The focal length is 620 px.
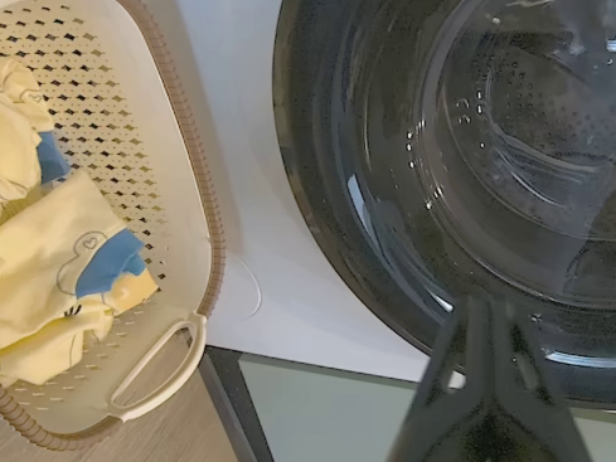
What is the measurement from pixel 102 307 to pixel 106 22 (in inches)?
8.95

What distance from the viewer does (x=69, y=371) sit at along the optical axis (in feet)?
1.793

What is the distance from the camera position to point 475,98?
468 millimetres

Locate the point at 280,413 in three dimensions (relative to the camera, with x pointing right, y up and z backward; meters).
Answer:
(-0.030, -0.215, -0.762)

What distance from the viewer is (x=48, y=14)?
481 millimetres

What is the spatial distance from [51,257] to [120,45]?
0.549 ft

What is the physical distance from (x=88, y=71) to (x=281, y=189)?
16.7cm

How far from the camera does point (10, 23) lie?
49.5 centimetres

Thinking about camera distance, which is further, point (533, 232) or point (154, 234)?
point (154, 234)

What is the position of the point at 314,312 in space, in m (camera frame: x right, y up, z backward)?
(0.008, -0.083, -0.639)

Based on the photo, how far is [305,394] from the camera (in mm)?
723

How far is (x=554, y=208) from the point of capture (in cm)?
48.4

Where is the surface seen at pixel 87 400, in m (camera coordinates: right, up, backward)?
(-0.158, -0.128, -0.522)

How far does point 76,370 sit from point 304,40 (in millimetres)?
313

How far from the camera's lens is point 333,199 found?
0.511 metres

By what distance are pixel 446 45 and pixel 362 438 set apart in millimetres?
477

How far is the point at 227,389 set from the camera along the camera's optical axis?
772 millimetres

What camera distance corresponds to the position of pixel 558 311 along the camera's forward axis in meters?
0.509

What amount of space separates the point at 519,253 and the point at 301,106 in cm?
21.7
